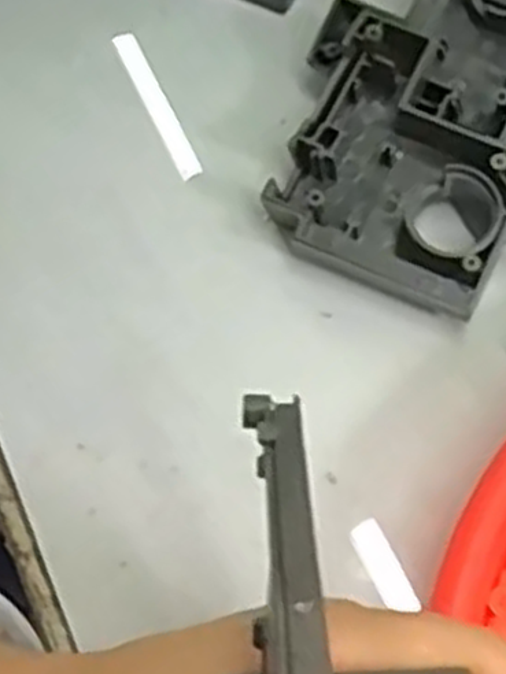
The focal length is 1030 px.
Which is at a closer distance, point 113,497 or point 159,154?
point 113,497

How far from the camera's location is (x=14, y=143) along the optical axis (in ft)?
1.227

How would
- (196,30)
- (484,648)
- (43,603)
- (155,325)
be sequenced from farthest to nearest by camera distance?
(196,30) → (155,325) → (43,603) → (484,648)

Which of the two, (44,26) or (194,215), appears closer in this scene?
(194,215)

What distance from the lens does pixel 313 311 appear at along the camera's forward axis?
13.14 inches

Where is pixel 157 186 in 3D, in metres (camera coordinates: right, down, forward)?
(-0.032, -0.051, 0.359)

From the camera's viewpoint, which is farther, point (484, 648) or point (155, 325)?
point (155, 325)

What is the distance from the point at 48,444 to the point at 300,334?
0.276 ft

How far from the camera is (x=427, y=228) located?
34.7 centimetres

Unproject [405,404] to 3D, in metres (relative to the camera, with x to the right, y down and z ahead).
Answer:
(0.048, 0.021, 0.321)

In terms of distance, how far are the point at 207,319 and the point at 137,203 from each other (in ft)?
0.170

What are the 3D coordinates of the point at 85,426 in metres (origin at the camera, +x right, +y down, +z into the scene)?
(-0.050, 0.027, 0.320)

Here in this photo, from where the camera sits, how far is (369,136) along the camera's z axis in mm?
350

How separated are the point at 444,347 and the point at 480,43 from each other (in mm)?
115

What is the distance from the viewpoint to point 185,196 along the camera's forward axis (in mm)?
354

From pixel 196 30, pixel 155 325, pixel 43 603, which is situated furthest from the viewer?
pixel 196 30

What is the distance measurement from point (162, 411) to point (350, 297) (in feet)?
0.231

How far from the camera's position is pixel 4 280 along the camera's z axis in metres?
0.350

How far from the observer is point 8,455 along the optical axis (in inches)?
12.53

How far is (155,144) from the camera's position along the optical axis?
36.4cm

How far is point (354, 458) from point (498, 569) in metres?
0.061

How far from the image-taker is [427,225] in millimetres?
346

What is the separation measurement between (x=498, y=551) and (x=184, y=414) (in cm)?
10.5
